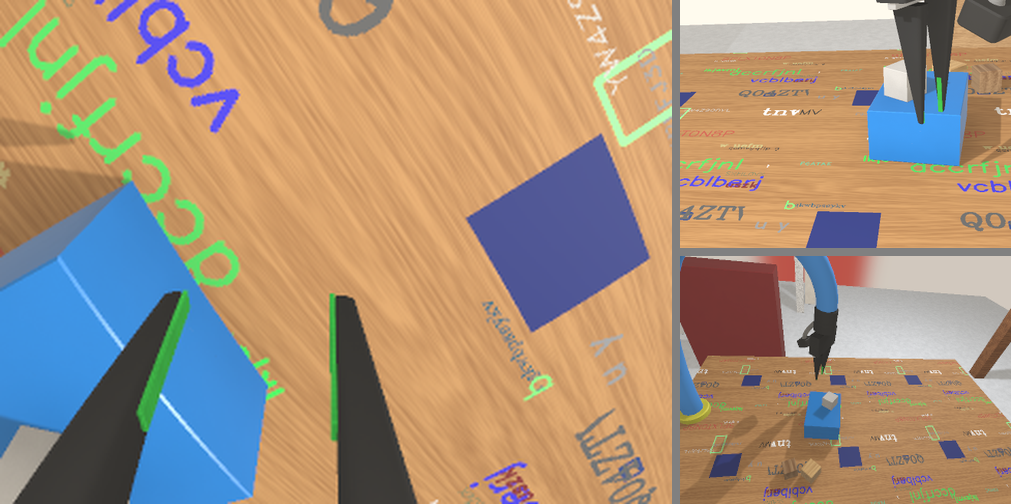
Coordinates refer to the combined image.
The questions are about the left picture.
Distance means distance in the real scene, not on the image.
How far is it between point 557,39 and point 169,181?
14.6 centimetres

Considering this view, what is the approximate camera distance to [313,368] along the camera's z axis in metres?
0.223

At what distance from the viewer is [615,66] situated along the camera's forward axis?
6.63 inches

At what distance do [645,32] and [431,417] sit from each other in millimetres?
184

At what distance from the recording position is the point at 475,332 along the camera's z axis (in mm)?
216

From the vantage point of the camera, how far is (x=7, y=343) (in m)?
0.143

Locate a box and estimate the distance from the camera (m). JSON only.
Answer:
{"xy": [62, 353], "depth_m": 0.144}

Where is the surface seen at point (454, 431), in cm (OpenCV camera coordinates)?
(5.5, 8.4, 24.1)

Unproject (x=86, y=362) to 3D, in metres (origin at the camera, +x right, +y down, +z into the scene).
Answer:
(-0.073, 0.033, 0.145)

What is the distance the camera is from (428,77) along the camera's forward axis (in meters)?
0.171

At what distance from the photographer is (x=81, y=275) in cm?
13.7

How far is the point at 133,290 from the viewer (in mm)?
159

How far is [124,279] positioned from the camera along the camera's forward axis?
0.513 ft
